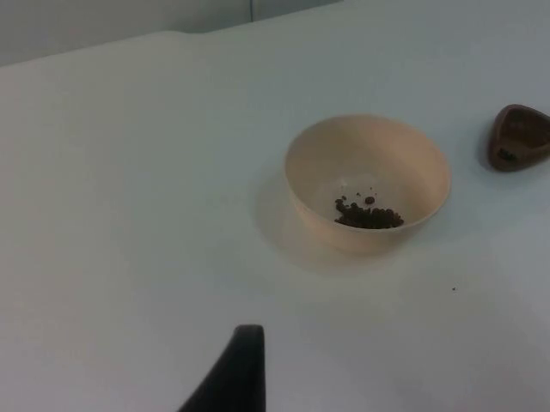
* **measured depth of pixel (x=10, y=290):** 461 mm
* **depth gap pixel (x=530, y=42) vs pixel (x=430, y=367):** 305 mm
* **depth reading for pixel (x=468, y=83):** 662 mm
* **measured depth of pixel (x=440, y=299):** 459 mm
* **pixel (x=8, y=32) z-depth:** 653 mm
